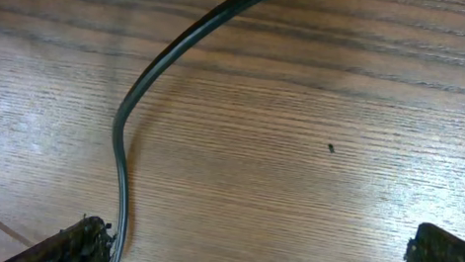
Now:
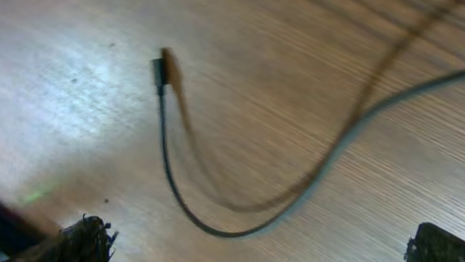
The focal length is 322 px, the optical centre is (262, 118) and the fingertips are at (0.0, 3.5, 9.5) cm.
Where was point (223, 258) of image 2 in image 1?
out of view
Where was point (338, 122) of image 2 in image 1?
[110, 155]
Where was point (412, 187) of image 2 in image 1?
[217, 196]
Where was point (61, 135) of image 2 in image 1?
out of view
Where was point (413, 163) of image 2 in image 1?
[203, 173]
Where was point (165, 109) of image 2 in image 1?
out of view
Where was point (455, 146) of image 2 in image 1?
[232, 143]
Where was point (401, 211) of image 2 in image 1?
[222, 222]
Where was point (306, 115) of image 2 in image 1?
[73, 159]
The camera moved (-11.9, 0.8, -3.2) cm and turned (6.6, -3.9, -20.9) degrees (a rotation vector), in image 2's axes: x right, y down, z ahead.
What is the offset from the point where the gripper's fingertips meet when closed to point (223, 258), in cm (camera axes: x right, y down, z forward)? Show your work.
In image 1: out of view, so can't triangulate
Depth by eye ≈ 25.8 cm
Right of the camera = (x − centre x) × depth / focal length = (223 − 262) × 25.8 / 322 = -3.1 cm
Down from the camera = (y − centre y) × depth / focal length = (258 − 118) × 25.8 / 322 = 11.2 cm
From the fingertips = (right, down, depth) − fingertips = (-3.1, 11.2, 25.8) − (0.0, 3.5, 9.5) = (-3.1, 7.7, 16.3) cm
If I closed now, would that point be between the fingertips? no
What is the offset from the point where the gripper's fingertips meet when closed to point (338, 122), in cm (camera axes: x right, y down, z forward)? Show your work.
In image 1: (110, 155)
Lens distortion: small
Without the rotation = (110, 155) rotated by (-6.6, 3.9, 20.9) degrees = (125, 139)
Parallax in x = 125 − 338 = -213 px
Pixels from centre = 125 − 262 = -137 px
Depth = (focal length × move right − pixels from centre × move ahead) / parallax = (322 × (-11.9) − (-137) × (-3.2)) / (-213) = (-3831.8 − 438.4) / (-213) = -4270.2 / (-213) = 20.0 cm
Right of the camera = (x − centre x) × depth / focal length = (338 − 262) × 20.0 / 322 = 4.7 cm
Down from the camera = (y − centre y) × depth / focal length = (122 − 118) × 20.0 / 322 = 0.2 cm
From the fingertips = (right, down, depth) − fingertips = (4.7, 0.2, 20.0) − (0.0, 3.5, 9.5) = (4.7, -3.3, 10.5) cm
If I closed now, would that point be between the fingertips? no
